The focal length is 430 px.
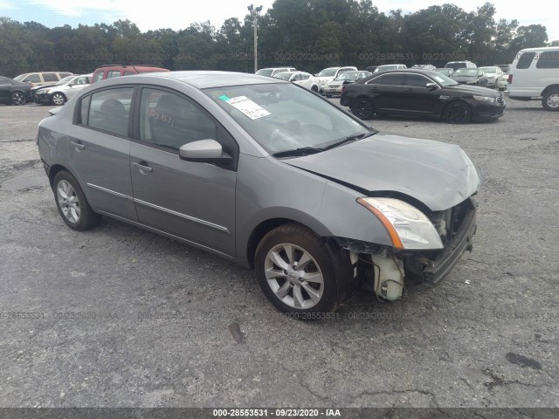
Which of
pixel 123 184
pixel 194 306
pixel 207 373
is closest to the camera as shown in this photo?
pixel 207 373

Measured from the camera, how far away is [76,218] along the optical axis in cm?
459

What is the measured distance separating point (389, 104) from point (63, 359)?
12.0 metres

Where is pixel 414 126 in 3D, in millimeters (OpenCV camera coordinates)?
(3755, -2321, 11852)

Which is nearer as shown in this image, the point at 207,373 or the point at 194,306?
the point at 207,373

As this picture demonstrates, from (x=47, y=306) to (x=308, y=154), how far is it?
7.48 feet

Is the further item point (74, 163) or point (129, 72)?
point (129, 72)

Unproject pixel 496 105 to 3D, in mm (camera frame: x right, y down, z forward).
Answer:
(5848, -2812, 11477)

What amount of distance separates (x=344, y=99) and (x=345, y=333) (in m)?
11.9

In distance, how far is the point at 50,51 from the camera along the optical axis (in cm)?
5697

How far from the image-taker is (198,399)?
232cm

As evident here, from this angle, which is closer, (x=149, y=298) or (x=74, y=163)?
(x=149, y=298)

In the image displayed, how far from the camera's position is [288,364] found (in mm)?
2570

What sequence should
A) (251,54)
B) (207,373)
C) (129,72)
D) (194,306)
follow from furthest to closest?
(251,54)
(129,72)
(194,306)
(207,373)

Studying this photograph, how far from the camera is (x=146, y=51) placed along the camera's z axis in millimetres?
61406

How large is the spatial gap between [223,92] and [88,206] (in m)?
2.03

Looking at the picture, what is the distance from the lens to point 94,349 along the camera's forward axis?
2.73 meters

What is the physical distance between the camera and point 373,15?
63.8 meters

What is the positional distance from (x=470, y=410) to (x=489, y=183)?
4585 mm

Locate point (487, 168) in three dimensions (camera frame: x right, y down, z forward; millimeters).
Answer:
(3410, -679, 6973)

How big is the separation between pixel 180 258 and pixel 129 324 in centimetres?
104

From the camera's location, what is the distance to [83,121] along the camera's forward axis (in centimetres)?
427

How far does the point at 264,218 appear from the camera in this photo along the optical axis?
2914mm
